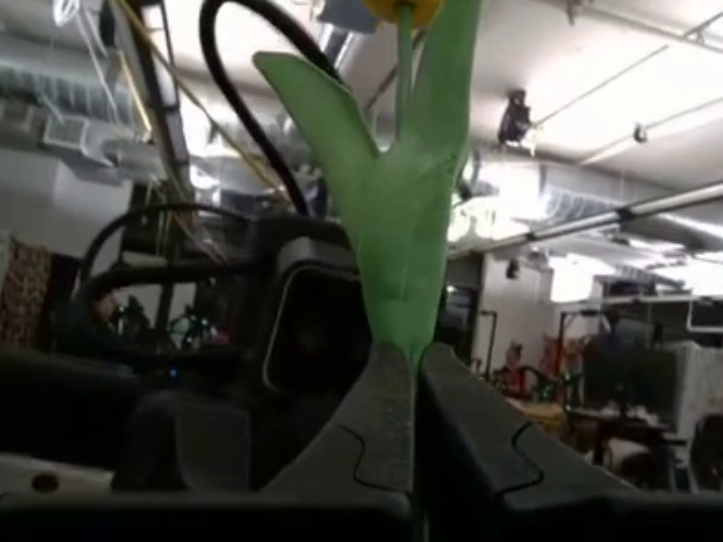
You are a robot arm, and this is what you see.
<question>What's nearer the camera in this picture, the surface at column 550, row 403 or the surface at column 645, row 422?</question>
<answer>The surface at column 645, row 422.</answer>
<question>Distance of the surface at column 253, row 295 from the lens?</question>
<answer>0.8 feet.</answer>
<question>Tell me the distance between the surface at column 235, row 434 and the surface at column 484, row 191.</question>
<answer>16.2 feet.</answer>
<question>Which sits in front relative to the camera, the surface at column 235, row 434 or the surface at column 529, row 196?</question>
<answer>The surface at column 235, row 434.</answer>
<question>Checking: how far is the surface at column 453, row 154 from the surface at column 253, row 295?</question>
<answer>0.5 feet.</answer>
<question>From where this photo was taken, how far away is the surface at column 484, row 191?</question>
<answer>16.1 feet.</answer>
